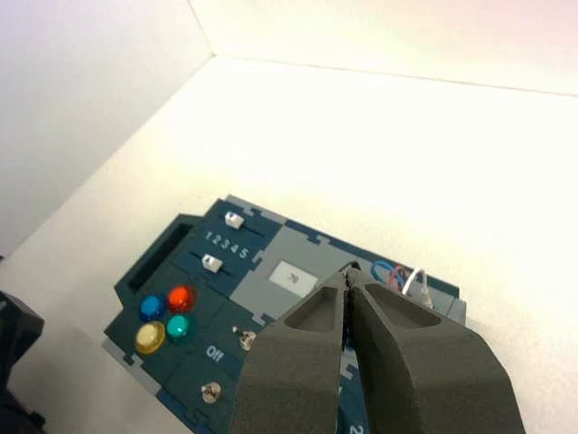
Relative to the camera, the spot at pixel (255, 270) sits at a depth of 41 cm.
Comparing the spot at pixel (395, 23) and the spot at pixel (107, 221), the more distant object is the spot at pixel (107, 221).
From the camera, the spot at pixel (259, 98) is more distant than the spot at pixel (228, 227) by 31 cm.
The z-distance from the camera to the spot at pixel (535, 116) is 51 cm.
